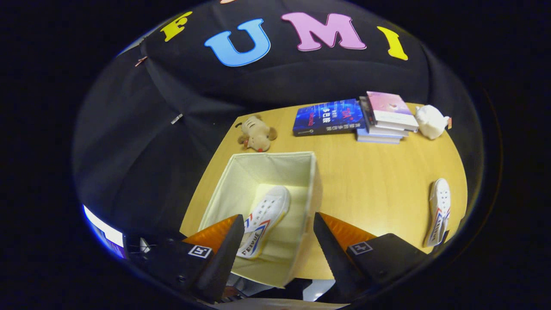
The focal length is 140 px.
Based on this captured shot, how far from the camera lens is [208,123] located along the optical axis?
899mm

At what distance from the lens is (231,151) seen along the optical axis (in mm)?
648

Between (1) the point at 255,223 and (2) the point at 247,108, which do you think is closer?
(1) the point at 255,223

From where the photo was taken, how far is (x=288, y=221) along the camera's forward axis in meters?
0.322

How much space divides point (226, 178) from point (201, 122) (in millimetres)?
800

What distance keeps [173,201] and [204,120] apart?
0.664 metres

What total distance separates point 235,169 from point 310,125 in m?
0.321

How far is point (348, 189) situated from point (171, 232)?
39.08 inches

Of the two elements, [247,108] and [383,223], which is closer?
[383,223]

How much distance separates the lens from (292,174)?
1.066ft

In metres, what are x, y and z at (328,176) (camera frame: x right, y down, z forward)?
(0.139, 0.052, 0.379)

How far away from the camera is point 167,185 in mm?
654

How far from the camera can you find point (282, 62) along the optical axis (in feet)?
1.680

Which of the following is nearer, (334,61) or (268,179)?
(268,179)

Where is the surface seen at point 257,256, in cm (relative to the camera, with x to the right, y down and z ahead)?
(-5.3, 26.8, 26.6)

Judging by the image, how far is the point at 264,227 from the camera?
0.305 metres

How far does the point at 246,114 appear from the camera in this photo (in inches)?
34.10

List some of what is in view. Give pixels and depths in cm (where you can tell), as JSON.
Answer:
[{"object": "tabletop", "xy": [370, 181], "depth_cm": 31.9}, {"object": "storage box", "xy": [314, 185]}]
